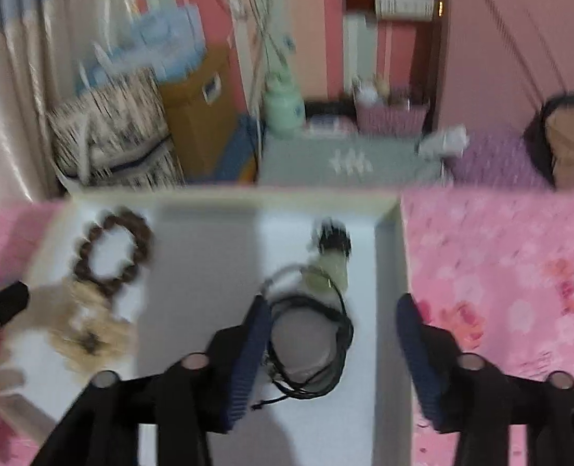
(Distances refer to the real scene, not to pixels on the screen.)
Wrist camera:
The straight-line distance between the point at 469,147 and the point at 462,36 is eleven inches.
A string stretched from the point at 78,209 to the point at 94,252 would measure two inches.
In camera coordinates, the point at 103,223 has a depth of eleven inches.
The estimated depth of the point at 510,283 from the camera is eight inches.
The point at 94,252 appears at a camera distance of eleven inches.
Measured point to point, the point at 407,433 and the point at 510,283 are five inches apart.
